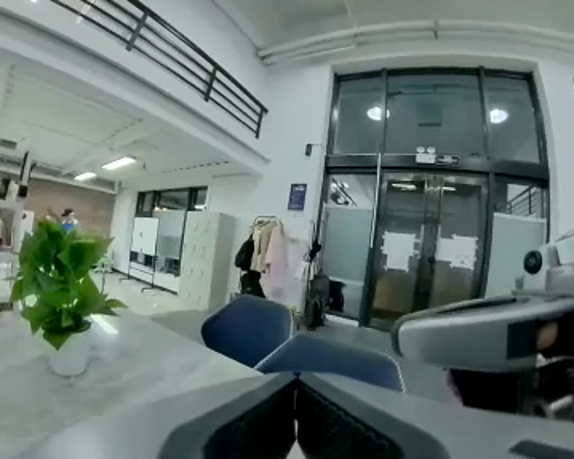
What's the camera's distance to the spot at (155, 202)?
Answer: 603.5 cm
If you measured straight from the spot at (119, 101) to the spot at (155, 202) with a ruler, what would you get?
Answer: 424.6 cm
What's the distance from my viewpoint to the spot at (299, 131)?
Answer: 418.1 cm
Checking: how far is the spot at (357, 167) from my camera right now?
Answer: 386.2 cm
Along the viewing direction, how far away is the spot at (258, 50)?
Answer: 434.0 cm
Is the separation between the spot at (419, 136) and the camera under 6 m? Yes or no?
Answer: yes
